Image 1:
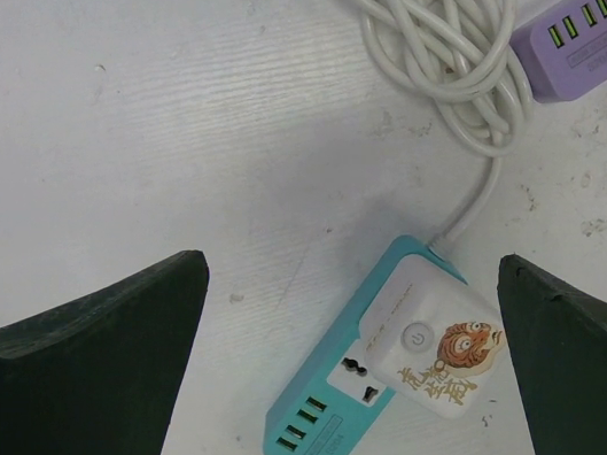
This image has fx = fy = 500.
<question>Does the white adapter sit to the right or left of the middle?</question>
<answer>right</answer>
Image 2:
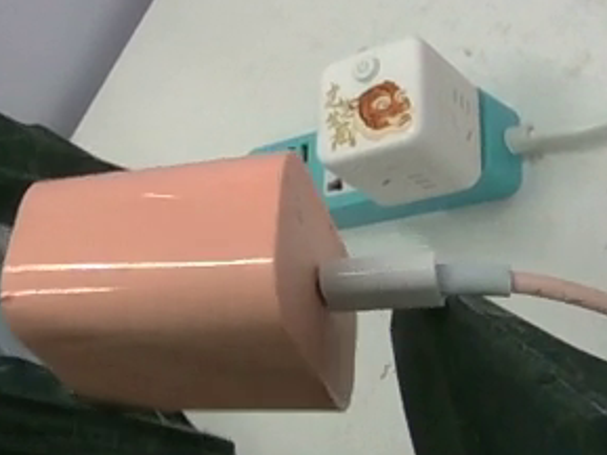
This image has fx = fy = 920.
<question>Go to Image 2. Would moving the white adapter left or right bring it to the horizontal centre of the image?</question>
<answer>left</answer>
